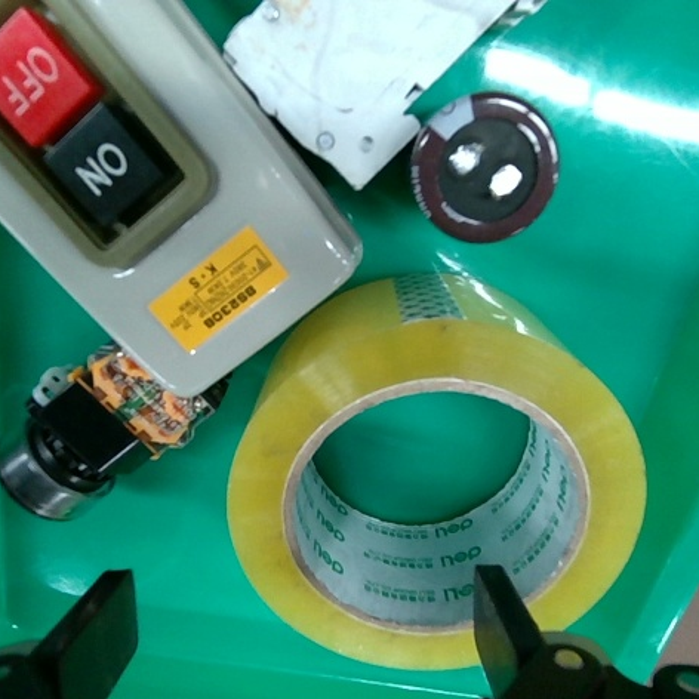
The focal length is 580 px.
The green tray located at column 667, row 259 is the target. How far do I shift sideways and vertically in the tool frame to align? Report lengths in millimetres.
Right by 109 millimetres, then up by 92 millimetres
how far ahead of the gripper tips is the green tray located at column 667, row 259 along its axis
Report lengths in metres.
~0.02 metres
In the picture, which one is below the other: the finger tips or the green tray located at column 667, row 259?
The finger tips
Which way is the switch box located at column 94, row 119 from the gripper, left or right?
Left
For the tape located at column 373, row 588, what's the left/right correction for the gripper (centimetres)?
Right by 2 centimetres
